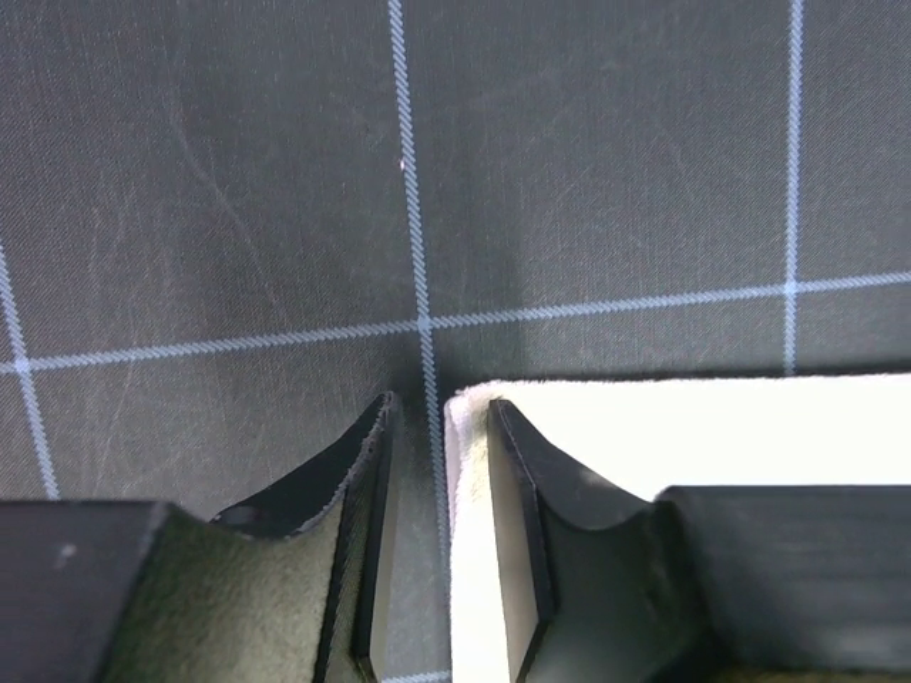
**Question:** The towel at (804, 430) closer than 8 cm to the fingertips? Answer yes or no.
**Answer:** No

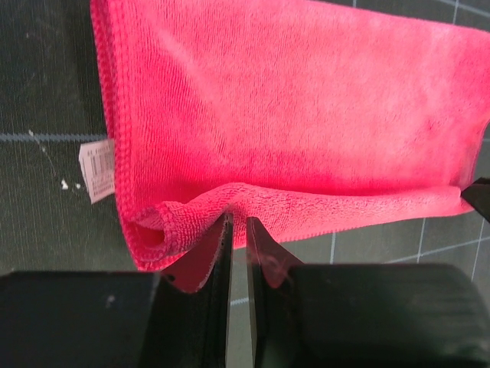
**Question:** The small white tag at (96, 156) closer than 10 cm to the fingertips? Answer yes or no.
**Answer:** Yes

